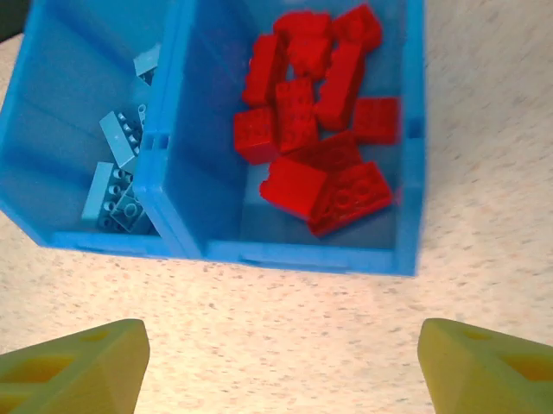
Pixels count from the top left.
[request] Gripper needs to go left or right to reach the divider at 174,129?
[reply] left
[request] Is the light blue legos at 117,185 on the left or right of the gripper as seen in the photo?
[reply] left
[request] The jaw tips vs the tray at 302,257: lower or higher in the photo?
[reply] Lower.
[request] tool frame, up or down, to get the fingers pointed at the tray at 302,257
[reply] down
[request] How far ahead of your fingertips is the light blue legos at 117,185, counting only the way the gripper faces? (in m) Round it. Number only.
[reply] 0.23
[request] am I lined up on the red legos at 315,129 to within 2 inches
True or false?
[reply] True.
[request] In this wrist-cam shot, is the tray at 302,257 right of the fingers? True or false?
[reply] True.
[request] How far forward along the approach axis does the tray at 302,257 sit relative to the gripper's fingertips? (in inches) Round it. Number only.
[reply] 5
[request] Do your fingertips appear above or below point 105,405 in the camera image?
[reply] Above.
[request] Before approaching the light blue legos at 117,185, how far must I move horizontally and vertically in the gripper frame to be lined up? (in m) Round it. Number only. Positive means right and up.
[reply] [-0.15, -0.05]
